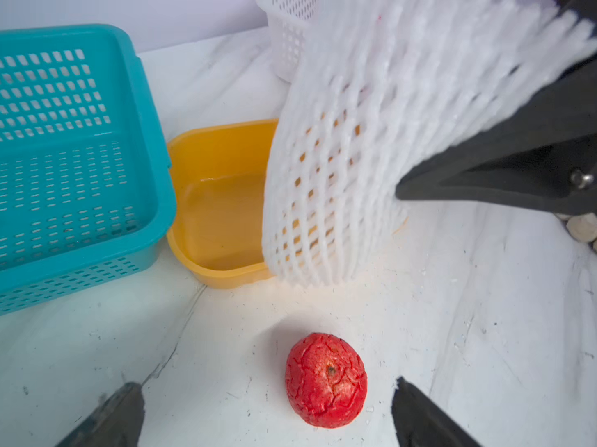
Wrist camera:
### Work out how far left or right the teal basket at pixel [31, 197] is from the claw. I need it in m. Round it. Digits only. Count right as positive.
-0.27

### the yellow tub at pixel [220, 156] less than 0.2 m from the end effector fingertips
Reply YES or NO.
NO

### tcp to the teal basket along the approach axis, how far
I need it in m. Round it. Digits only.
0.23

